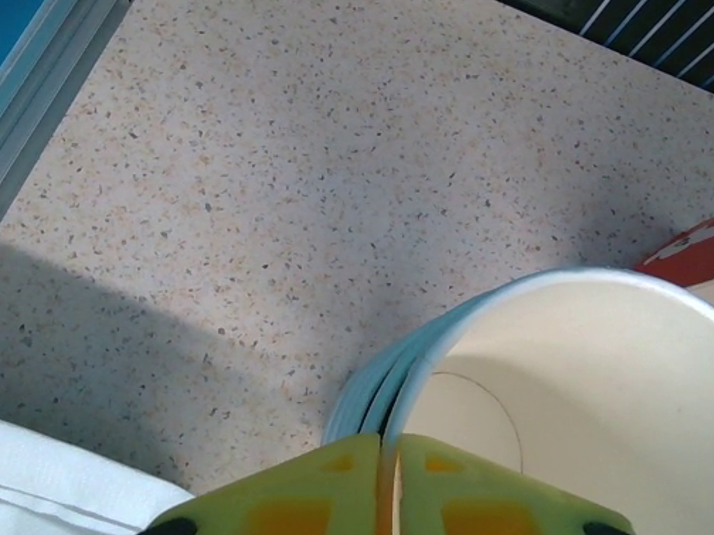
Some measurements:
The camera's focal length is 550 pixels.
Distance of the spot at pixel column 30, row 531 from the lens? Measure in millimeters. 202 mm
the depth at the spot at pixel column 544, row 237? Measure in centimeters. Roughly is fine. 32 cm
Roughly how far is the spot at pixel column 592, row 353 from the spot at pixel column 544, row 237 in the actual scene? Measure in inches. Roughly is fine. 8 in
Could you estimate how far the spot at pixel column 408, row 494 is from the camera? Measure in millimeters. 69 mm
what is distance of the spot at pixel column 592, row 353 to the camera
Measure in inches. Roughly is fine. 5 in
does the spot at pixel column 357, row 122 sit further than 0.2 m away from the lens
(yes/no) Yes
